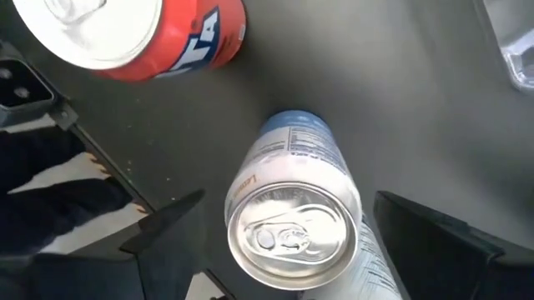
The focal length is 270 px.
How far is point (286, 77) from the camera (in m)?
0.21
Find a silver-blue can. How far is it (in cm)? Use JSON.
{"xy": [294, 218], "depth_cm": 11.7}
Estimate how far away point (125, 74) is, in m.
0.11
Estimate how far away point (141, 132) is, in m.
0.24
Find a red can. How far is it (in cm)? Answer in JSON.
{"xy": [138, 34], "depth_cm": 9.4}
